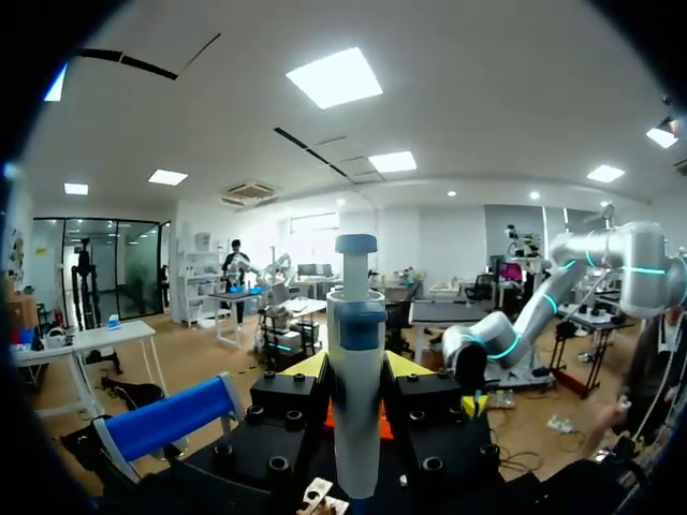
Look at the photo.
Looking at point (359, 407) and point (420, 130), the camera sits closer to point (359, 407).
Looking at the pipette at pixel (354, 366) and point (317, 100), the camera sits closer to the pipette at pixel (354, 366).
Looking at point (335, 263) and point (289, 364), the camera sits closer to point (289, 364).
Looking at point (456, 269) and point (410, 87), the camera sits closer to point (410, 87).
